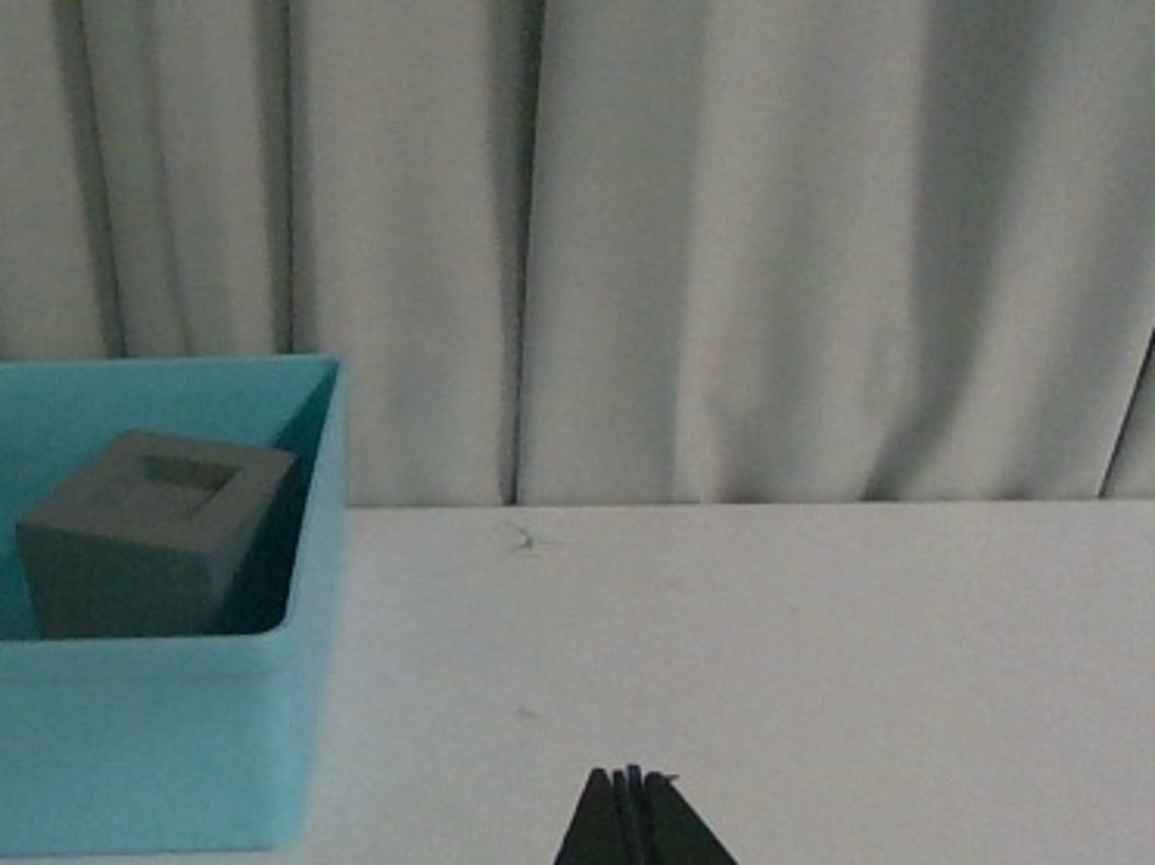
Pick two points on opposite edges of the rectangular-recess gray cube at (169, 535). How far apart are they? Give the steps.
Real size ≈ 9.8 cm
Endpoints: (17, 535), (256, 535)
Size in pixels = 256 − 17 = 239 px
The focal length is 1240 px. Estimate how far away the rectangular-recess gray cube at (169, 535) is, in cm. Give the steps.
Distance = focal length × real size / size in pixels = 1240 × 9.8 / 239 = 50.8 cm
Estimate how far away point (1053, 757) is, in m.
0.510
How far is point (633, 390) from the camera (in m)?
0.644
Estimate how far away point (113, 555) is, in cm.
49.5
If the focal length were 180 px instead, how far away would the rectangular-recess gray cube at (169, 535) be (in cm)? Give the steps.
Distance = focal length × real size / size in pixels = 180 × 9.8 / 239 = 7.4 cm
